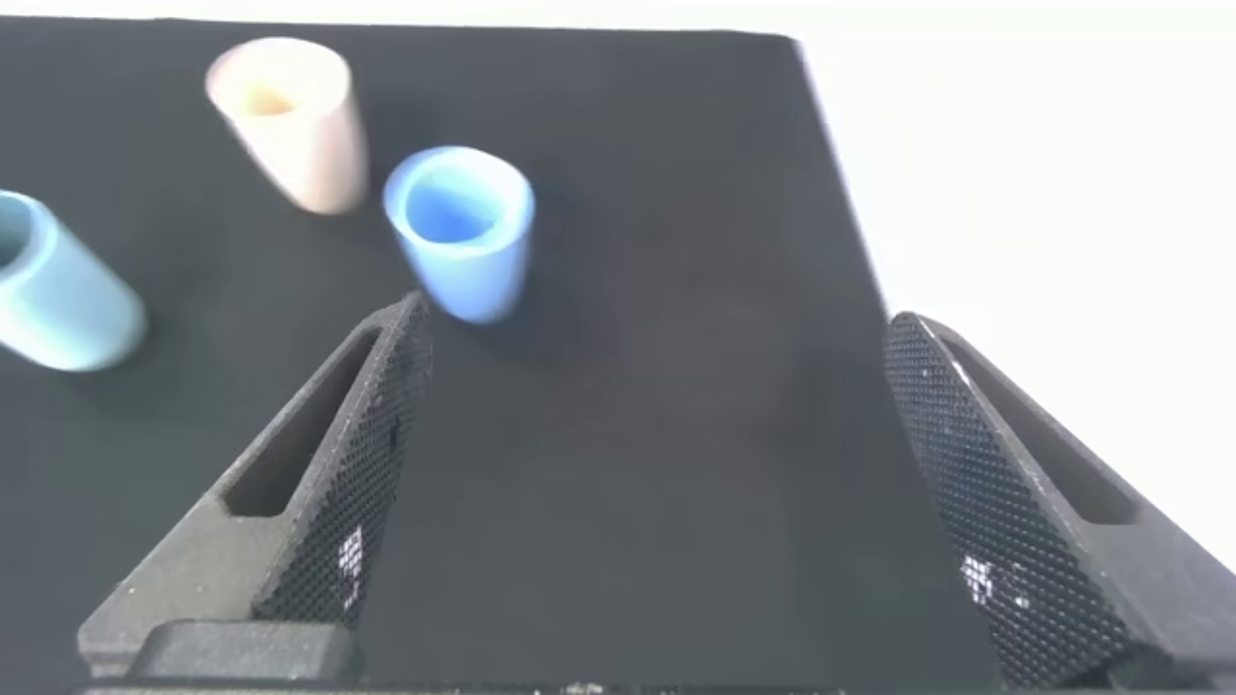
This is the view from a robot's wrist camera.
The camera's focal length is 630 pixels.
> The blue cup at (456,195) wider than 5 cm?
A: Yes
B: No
A
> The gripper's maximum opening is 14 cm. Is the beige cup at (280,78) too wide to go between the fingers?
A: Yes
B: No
B
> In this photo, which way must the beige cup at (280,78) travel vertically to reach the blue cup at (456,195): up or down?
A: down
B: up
A
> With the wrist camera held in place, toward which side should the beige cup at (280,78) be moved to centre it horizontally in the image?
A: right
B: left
A
